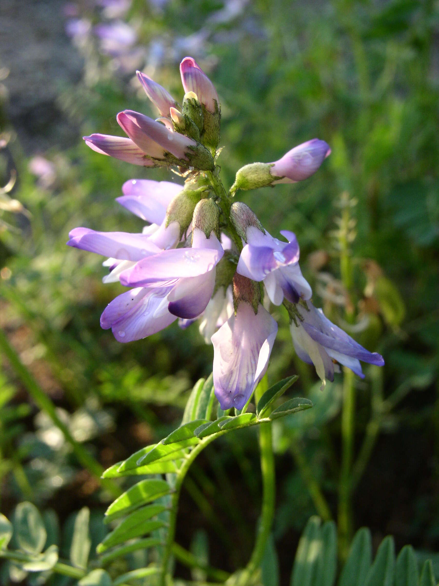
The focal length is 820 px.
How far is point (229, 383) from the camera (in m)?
0.097
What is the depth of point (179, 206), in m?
0.105
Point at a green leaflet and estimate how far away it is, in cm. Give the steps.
Location: (133, 527)
Edges: (96, 550), (165, 507)
Span in pixels = sqrt((165 - 96)**2 + (550 - 507)**2) = 81 px
Physical span ~ 1.1 cm
Distance from the camera = focal length * physical span / span in pixels = 820 * 1.1 / 81 = 11.1 cm
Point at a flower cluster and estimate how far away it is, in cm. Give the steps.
Location: (208, 245)
Edges: (138, 72), (322, 379)
Span in pixels = sqrt((322 - 138)**2 + (379 - 72)**2) = 358 px
Physical span ~ 4.4 cm
Distance from the camera = focal length * physical span / span in pixels = 820 * 4.4 / 358 = 10.1 cm
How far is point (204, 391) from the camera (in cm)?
11.3
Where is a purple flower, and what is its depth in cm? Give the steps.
Location: (242, 354)
Edges: (225, 409), (259, 304)
Span in pixels = sqrt((259 - 225)**2 + (409 - 304)**2) = 110 px
Physical span ~ 1.3 cm
Distance from the camera = focal length * physical span / span in pixels = 820 * 1.3 / 110 = 9.7 cm
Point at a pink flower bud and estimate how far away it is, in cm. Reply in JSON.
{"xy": [300, 161], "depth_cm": 10.3}
